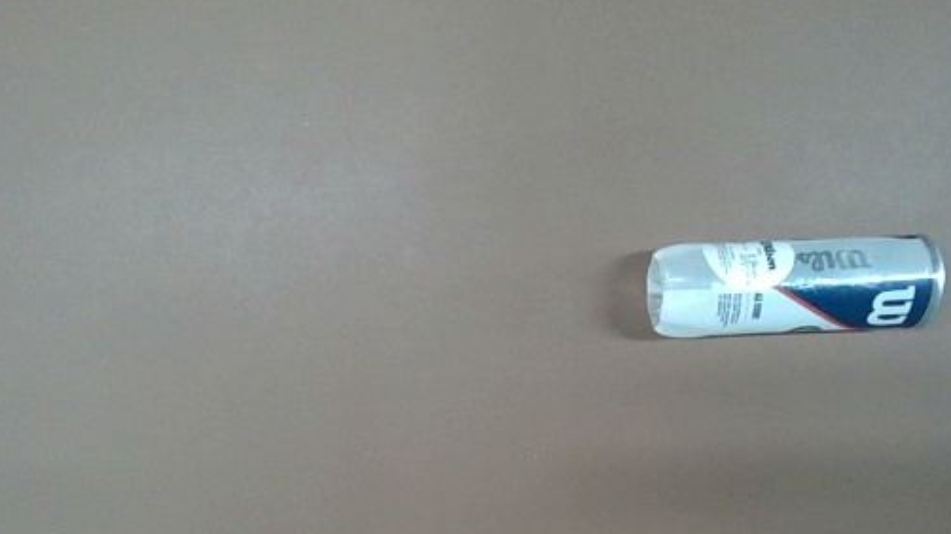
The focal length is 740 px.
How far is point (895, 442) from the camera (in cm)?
64.9
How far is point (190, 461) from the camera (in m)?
0.668
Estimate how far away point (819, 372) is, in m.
0.642
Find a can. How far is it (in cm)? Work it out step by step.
Position in the image: (847, 283)
Edge pixels: (649, 291), (944, 280)
Span in pixels = sqrt((944 - 649)^2 + (291 - 280)^2) = 295 px
True span: about 22.2 cm
Distance from the camera = focal length * true span / span in pixels = 740 * 22.2 / 295 = 55.7 cm
